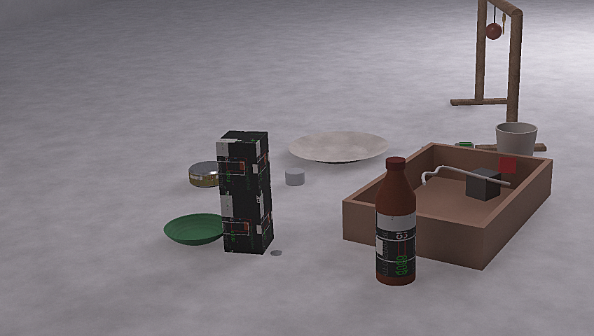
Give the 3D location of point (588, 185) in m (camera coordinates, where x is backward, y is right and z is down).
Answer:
(-1.586, 0.598, 0.035)

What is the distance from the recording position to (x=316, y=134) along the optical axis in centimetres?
193.7

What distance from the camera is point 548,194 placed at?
1.529m

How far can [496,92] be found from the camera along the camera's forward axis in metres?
2.348

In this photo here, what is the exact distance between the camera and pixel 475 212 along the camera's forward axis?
146.9 cm

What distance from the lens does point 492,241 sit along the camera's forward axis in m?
1.270

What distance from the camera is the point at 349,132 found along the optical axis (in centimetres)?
194.2

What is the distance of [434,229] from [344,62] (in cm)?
166.3

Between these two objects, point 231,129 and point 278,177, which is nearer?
point 278,177

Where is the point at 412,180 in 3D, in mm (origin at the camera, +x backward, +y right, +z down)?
(-1579, 237, 27)

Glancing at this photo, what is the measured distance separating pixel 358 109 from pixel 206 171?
2.281 ft

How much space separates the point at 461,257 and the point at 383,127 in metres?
0.826

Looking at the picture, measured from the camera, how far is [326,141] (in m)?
1.920

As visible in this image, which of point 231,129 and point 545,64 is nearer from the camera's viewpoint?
point 231,129

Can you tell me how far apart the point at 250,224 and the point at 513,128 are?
0.652 metres

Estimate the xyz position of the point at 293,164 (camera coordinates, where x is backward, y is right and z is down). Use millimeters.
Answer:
(-1792, -7, -9)

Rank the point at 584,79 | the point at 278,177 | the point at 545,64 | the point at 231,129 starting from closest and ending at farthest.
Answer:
the point at 278,177, the point at 231,129, the point at 584,79, the point at 545,64

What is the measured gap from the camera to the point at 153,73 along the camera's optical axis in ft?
9.293

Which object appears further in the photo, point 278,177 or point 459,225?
point 278,177

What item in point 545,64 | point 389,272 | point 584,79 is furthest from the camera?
point 545,64

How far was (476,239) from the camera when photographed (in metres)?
1.237

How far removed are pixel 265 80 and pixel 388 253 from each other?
151.8 cm

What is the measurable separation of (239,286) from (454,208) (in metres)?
0.484
